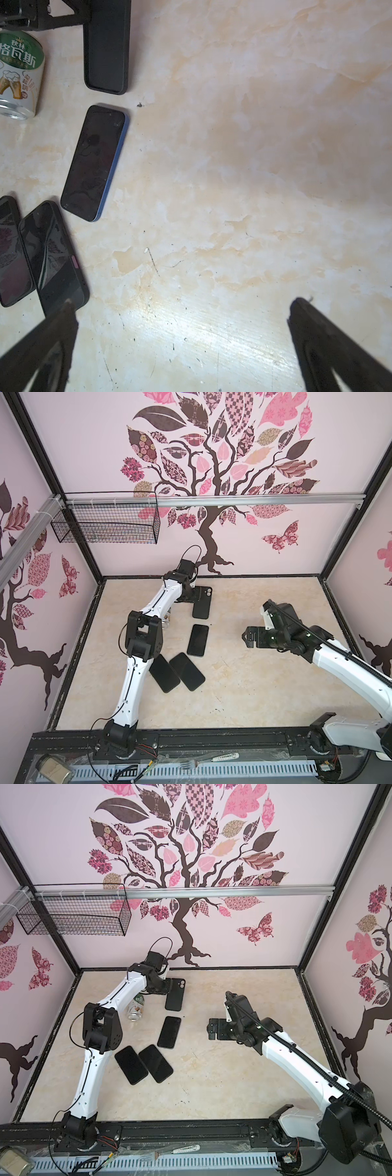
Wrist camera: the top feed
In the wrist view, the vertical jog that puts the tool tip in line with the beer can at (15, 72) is 8 cm up.
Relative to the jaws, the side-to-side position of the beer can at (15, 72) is 24 cm to the left.
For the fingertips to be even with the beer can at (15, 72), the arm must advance 30 cm.
